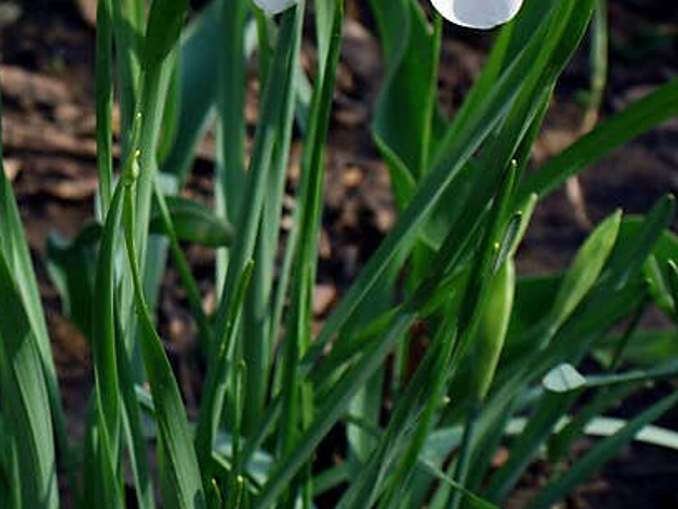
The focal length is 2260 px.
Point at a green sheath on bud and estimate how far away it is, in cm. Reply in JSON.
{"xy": [489, 333], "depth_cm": 49.6}
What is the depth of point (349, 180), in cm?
74.1
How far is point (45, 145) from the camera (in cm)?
76.1
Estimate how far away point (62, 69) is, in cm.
81.8
